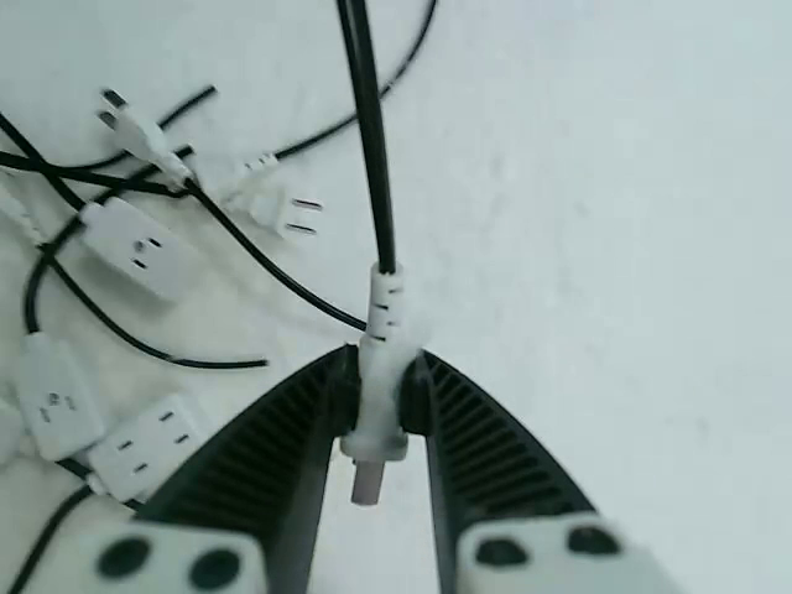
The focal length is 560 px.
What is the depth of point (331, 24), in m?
0.28
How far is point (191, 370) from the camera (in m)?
0.27
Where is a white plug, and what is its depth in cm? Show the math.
Pixel: (141, 248)
Endpoints: (84, 209), (192, 284)
Span in pixels = √((192 - 84)² + (284 - 209)²) = 131 px
True span ≈ 6.1 cm
Depth = focal length × true span / span in pixels = 560 × 6.1 / 131 = 26.1 cm
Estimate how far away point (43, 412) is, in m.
0.24
